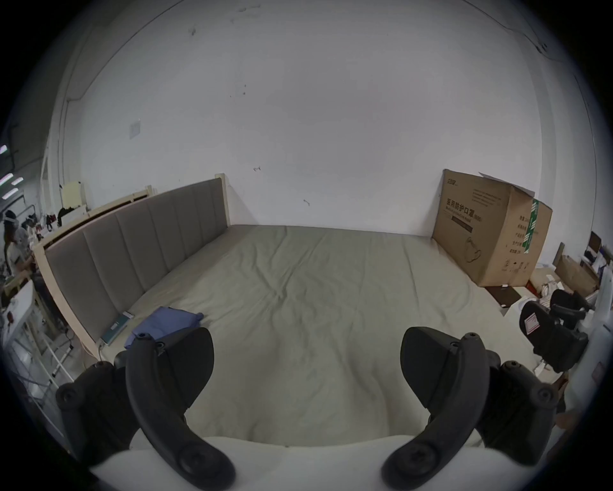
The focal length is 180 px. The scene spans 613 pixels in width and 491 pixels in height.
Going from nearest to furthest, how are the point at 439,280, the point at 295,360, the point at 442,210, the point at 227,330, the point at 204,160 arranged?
the point at 295,360 → the point at 227,330 → the point at 439,280 → the point at 442,210 → the point at 204,160

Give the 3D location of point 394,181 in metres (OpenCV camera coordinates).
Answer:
(0.558, -0.416, 1.025)

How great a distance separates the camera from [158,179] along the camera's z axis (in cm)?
120.9

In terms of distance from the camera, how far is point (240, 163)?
109.9 cm

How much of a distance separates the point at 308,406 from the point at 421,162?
1314 mm

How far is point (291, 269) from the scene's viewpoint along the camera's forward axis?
75.8 centimetres

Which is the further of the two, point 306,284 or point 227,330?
point 306,284

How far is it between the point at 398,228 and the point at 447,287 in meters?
0.620

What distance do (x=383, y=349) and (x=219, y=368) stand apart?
0.421 metres

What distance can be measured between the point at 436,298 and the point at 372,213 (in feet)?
2.338

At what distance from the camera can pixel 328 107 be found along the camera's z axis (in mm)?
882

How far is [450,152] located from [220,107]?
1.591 meters

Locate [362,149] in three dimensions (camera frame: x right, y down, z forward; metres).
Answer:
(0.336, -0.588, 0.972)

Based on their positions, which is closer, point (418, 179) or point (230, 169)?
point (418, 179)

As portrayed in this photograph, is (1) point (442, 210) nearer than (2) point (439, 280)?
No

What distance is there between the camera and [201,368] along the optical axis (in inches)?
2.52

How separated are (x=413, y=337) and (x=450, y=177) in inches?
50.05

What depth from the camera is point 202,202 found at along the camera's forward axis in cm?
92.3

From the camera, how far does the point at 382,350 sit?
403 mm

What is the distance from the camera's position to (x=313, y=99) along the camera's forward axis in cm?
86.8

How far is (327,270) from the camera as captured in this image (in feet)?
2.463

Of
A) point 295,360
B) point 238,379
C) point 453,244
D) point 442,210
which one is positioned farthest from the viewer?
point 442,210

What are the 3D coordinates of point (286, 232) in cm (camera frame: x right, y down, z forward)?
(-12.7, -8.4, 111.8)
